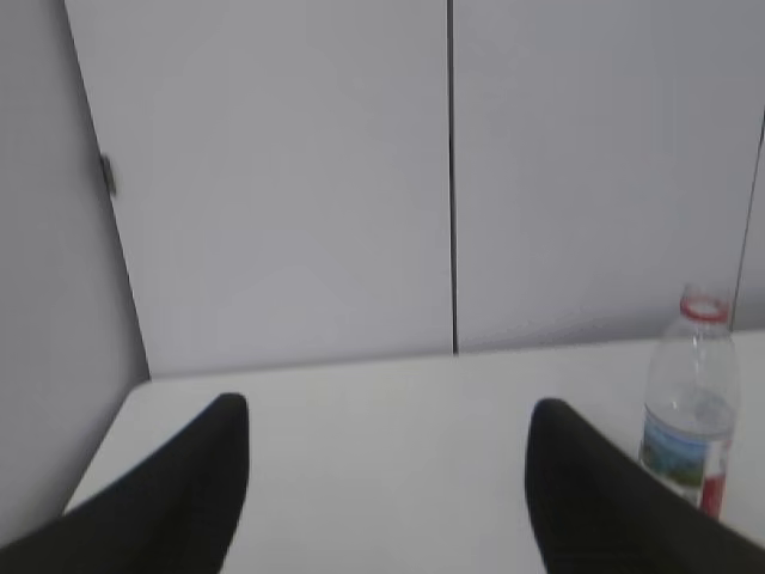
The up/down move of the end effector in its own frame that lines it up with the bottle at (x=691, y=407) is 6.7 in down.
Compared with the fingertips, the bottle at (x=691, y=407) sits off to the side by 8.5 in right.
